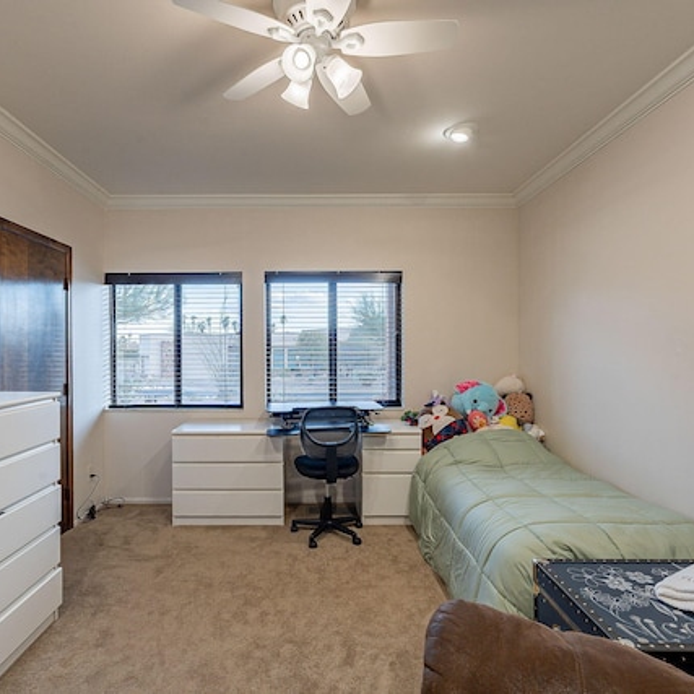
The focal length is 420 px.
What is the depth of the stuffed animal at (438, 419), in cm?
351.2
